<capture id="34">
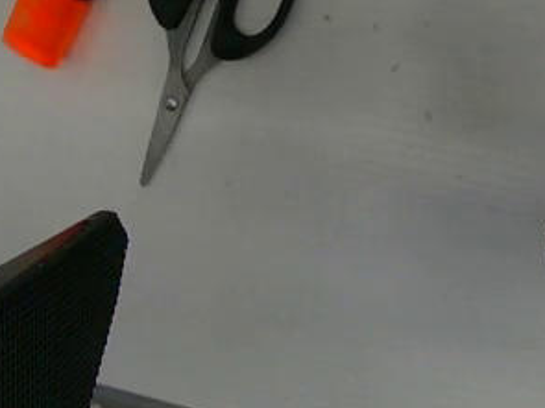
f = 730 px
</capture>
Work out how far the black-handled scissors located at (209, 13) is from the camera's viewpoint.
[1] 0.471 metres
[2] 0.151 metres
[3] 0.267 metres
3
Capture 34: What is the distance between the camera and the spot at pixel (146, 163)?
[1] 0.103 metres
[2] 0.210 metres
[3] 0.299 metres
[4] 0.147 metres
3
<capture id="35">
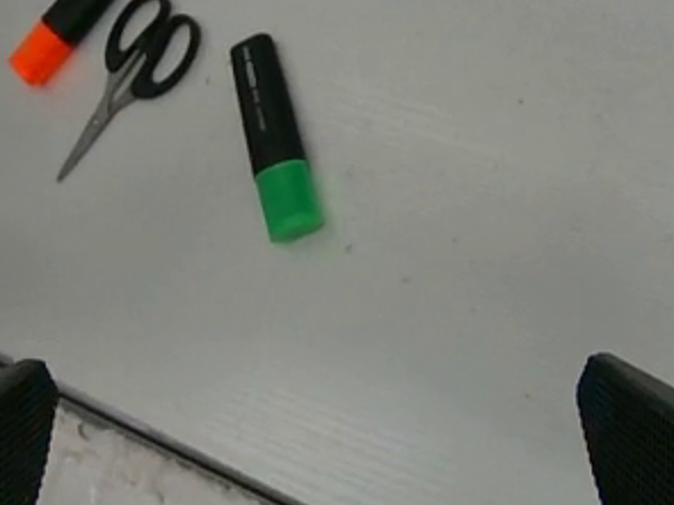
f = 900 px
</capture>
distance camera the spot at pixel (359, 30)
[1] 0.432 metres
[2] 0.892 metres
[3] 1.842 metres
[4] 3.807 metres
1
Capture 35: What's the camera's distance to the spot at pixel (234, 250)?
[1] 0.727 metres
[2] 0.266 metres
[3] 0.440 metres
3
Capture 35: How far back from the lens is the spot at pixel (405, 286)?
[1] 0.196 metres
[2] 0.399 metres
2
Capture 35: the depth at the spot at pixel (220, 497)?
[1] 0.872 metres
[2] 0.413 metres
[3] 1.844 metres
2
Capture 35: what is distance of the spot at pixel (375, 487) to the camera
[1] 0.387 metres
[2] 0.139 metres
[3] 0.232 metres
1
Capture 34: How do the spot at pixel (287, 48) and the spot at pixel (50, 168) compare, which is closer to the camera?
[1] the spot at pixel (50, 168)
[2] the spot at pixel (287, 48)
2
